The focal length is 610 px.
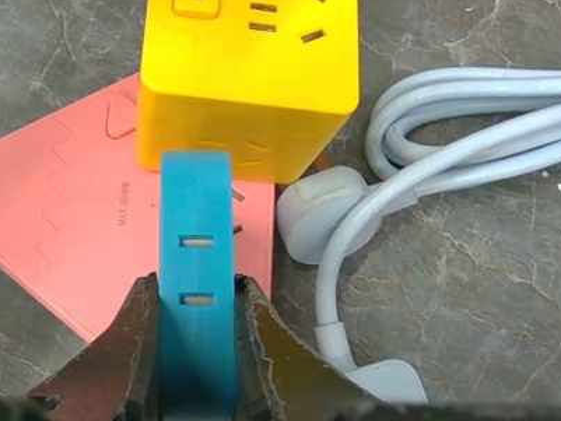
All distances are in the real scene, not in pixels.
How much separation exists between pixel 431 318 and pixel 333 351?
4.4cm

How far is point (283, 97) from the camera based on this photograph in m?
0.161

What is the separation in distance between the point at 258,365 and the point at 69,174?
0.137 m

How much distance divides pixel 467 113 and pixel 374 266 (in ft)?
0.230

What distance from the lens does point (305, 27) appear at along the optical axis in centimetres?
16.8

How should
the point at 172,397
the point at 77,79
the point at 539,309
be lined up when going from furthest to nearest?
1. the point at 77,79
2. the point at 539,309
3. the point at 172,397

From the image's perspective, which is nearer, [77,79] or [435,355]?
[435,355]

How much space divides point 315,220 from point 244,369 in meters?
0.123

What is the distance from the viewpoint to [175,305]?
125 millimetres

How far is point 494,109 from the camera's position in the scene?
0.242 metres

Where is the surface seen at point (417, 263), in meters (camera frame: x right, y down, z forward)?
(0.051, 0.020, 0.238)

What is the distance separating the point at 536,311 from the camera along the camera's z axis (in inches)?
9.16

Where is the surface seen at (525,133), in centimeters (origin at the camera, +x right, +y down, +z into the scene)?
(8.0, -2.5, 21.1)

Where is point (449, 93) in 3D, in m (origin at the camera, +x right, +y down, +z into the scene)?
(0.062, -0.044, 0.236)

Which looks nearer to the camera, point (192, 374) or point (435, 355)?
point (192, 374)

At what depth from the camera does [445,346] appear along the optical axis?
0.228 metres

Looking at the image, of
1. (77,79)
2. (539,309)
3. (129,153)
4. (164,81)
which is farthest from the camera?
(77,79)

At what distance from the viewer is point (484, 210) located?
0.244 m

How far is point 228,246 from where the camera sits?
130 mm

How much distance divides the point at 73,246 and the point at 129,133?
45 mm

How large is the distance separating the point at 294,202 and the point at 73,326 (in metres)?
0.086

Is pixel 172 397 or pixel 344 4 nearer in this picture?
pixel 172 397

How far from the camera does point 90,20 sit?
0.270 metres
